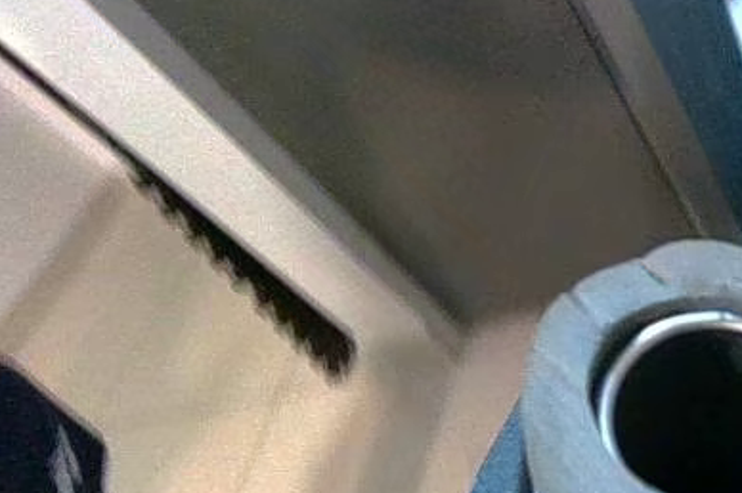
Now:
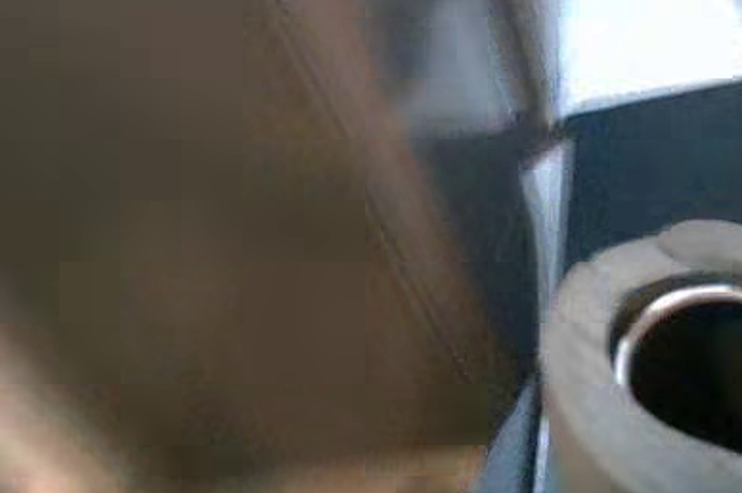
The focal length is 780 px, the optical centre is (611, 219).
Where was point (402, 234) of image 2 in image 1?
[631, 87]
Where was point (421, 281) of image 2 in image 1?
[653, 129]
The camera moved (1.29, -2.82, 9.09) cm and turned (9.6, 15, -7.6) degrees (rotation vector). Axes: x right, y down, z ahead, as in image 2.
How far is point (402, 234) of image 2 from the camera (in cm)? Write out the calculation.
Match in image 1: (631, 87)
Lens distortion: small
Without the rotation = (631, 87) rotated by (-9.6, -15, 7.6) degrees = (434, 208)
Parallax in x = 434 - 402 = 32 px
Pixels from centre = 434 - 611 = -177 px
Depth = (focal length * move right - pixels from centre * move ahead) / parallax = (780 * 1.29 - (-177) * 9.09) / 32 = (1006.2 - (-1608.93)) / 32 = 2615.13 / 32 = 81.7 cm
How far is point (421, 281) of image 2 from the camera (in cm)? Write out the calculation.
Match in image 1: (653, 129)
Lens distortion: small
Without the rotation = (653, 129) rotated by (-9.6, -15, 7.6) degrees = (450, 253)
Parallax in x = 450 - 421 = 29 px
Pixels from centre = 450 - 611 = -161 px
Depth = (focal length * move right - pixels from centre * move ahead) / parallax = (780 * 1.29 - (-161) * 9.09) / 29 = (1006.2 - (-1463.49)) / 29 = 2469.69 / 29 = 85.2 cm
